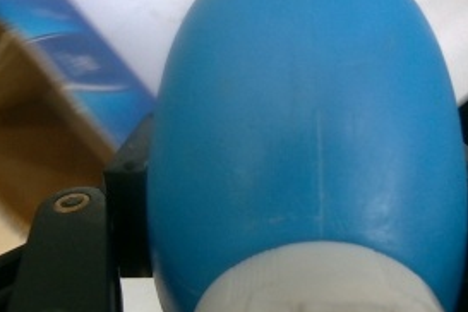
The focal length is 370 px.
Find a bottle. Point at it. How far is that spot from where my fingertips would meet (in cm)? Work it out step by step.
Where the fingertips would meet: at (277, 144), depth ≈ 11.4 cm
Bottle: at (309, 127), depth ≈ 6.5 cm
Forward = object depth - fingertip depth = 6.5 - 11.4 = -4.9 cm
Right of the fingertips ≈ 0.2 cm
Down from the fingertips ≈ -0.6 cm
Total distance = √(forward² + right² + down²) = √((-4.9)² + 0.2² + (-0.6)²) = 4.9 cm
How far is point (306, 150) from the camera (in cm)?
6.4
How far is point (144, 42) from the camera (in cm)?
39.0
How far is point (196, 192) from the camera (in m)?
0.066
